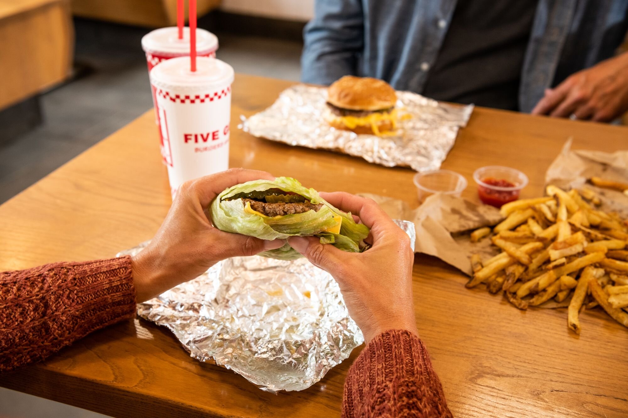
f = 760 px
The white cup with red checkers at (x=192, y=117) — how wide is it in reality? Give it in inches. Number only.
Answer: 3.2
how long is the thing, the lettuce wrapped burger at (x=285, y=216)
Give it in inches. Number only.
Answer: 5.7
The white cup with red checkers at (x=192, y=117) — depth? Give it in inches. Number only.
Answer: 33.5
